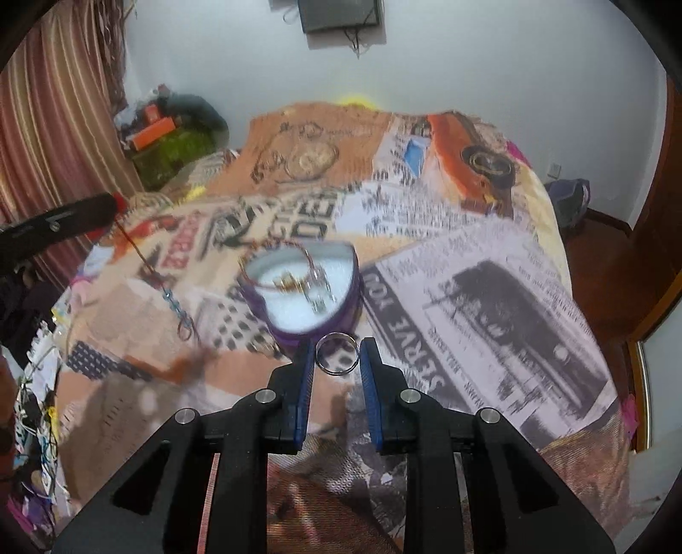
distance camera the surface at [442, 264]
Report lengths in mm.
Depth: 236 mm.

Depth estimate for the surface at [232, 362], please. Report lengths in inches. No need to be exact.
About 7 in from the camera.

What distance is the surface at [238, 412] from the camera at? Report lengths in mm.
66 mm.

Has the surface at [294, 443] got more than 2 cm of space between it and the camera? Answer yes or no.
Yes.

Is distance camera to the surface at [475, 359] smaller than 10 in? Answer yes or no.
Yes.

